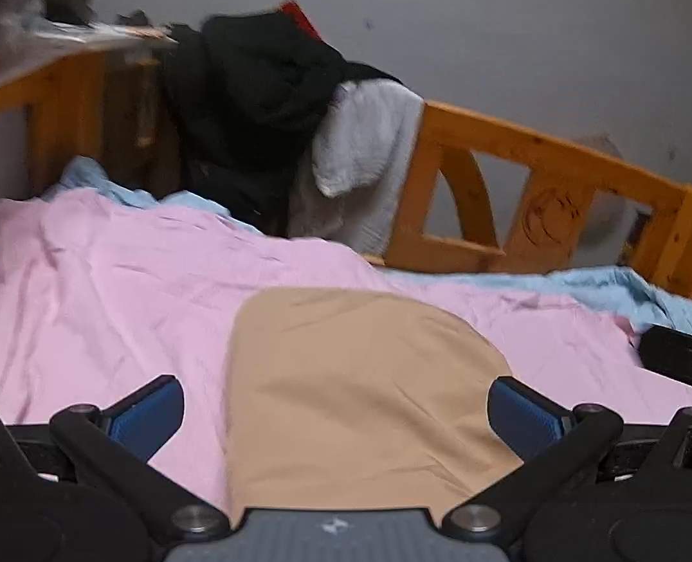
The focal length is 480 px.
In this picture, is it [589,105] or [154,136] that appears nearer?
[154,136]

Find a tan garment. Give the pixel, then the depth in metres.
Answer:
[357, 385], 0.340 metres

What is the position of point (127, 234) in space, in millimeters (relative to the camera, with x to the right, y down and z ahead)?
(-264, -55, 533)

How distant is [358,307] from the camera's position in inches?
17.04

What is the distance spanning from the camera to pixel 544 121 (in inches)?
87.71

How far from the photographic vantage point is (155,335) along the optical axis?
0.412 m

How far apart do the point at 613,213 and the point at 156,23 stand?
2.654 meters

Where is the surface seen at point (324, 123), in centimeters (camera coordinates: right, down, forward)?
(-4.6, -34.5, 100.2)

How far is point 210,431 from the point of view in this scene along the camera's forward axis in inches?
13.74

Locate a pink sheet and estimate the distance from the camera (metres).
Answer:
(107,295), 0.428 metres

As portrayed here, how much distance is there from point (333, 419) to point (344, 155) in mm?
807

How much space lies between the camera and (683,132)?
219.8 cm

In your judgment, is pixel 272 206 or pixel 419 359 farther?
pixel 272 206

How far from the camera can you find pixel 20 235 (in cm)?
46.0

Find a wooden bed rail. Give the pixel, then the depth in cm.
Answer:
(557, 199), 69.5 cm

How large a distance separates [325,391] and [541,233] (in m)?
0.535

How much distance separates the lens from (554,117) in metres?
2.215

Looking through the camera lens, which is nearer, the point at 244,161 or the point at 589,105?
the point at 244,161

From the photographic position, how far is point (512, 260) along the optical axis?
2.433 ft

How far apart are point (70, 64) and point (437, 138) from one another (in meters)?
0.546
